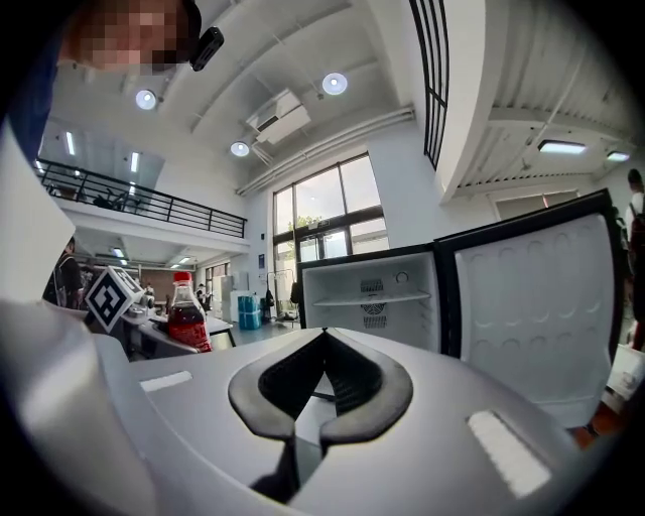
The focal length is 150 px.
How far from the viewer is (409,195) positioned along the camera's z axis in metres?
2.785

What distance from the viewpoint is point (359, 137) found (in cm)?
330.0

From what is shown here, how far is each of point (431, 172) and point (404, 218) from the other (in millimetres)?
1165

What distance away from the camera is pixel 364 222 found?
11.741 ft

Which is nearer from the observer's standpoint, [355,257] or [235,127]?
[355,257]

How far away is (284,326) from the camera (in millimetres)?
3657

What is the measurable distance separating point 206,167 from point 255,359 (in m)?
5.853

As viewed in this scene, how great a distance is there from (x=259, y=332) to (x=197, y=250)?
3.591 m

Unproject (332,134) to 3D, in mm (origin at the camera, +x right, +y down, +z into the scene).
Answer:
(191, -3206, 3444)

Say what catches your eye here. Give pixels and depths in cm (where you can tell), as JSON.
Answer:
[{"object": "bottle", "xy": [185, 314]}, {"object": "door", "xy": [534, 301]}, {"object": "open fridge", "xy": [370, 278], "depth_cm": 58.7}]

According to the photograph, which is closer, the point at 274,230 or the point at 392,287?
the point at 392,287

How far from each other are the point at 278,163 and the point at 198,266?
5.611 metres

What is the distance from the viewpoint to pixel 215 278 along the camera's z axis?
5465 mm

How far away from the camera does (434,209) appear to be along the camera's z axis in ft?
8.271

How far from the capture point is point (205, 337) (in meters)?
0.176

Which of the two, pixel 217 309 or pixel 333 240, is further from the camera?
pixel 217 309

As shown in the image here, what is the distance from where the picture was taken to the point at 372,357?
67 millimetres

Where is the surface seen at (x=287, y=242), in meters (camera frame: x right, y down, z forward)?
(-1.153, -0.382, 4.635)
